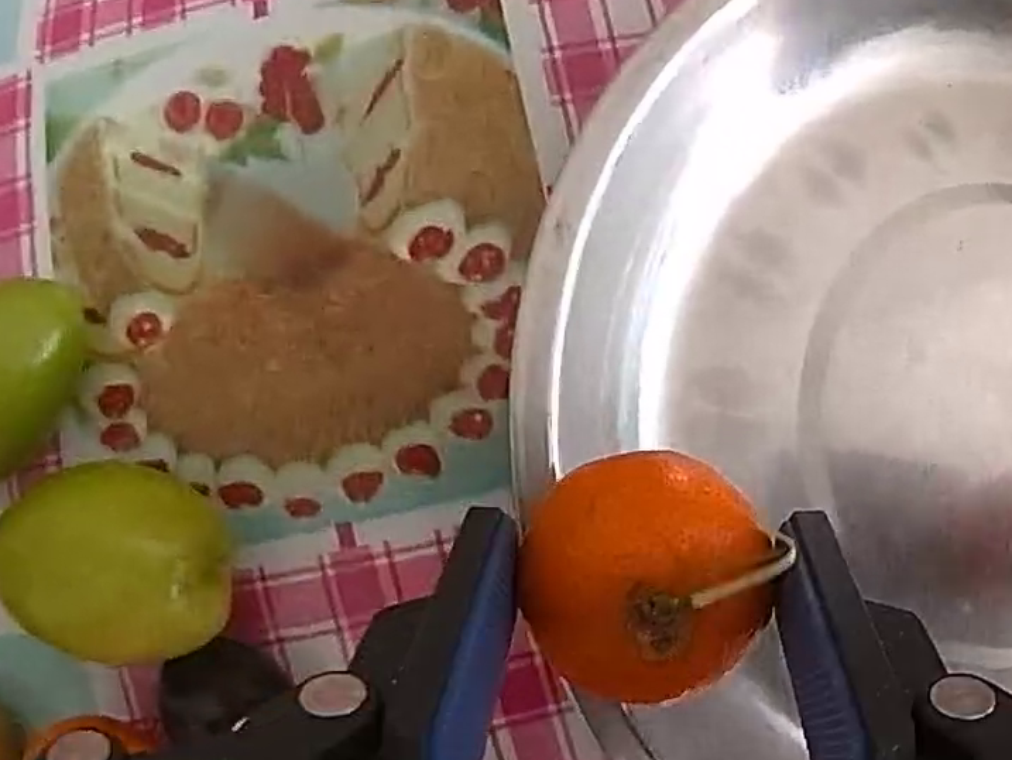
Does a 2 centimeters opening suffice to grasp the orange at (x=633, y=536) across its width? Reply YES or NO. NO
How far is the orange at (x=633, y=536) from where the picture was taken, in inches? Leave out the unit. 4.1
